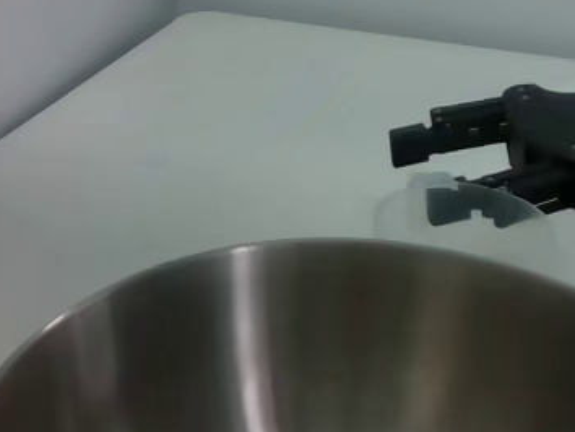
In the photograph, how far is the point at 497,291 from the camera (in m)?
0.341

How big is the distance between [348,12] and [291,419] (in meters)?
0.560

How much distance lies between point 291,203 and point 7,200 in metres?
0.161

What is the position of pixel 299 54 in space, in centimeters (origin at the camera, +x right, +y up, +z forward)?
(0.9, 12.7, 78.0)

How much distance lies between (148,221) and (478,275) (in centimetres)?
24.7

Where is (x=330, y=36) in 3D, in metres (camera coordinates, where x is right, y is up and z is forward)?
(0.035, 0.148, 0.820)

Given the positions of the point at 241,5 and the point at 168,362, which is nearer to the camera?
the point at 168,362

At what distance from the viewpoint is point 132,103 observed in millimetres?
685

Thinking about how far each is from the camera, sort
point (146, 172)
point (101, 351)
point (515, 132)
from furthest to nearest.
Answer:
point (146, 172) > point (515, 132) > point (101, 351)

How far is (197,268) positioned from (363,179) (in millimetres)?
280

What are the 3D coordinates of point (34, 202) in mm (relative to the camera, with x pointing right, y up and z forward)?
(-143, 8, 558)

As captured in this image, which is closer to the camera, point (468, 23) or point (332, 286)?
point (332, 286)

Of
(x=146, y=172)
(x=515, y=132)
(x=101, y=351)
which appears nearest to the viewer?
(x=101, y=351)

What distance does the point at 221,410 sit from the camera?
1.121 feet

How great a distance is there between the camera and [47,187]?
1.882 ft

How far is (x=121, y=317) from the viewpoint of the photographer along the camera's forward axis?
1.016 ft

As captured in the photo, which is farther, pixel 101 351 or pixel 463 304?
pixel 463 304

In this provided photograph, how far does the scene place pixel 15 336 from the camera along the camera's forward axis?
44.8cm

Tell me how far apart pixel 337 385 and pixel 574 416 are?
81mm

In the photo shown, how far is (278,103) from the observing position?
695mm

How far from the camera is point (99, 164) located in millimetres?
601

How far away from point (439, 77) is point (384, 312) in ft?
1.405

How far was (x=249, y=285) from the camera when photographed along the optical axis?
341 millimetres
